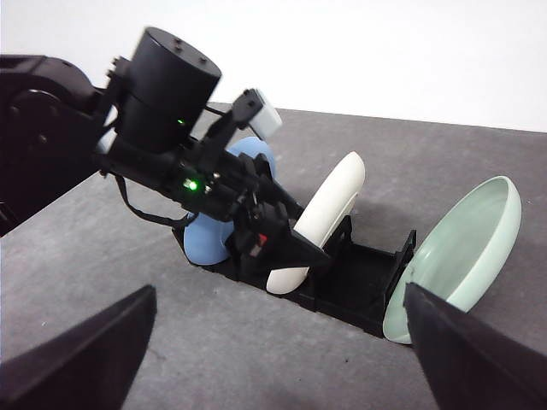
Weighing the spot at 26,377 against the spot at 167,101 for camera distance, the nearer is the spot at 26,377.
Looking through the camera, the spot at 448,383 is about 9.8 cm away.
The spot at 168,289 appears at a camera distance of 58.5 cm.
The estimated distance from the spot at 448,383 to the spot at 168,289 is 53.7 cm.
